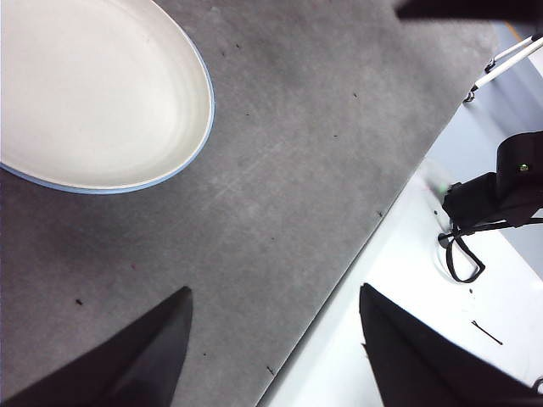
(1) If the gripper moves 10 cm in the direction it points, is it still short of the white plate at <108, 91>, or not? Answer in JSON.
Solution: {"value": true}
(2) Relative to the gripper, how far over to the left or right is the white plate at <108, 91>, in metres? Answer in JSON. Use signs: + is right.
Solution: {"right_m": -0.140}
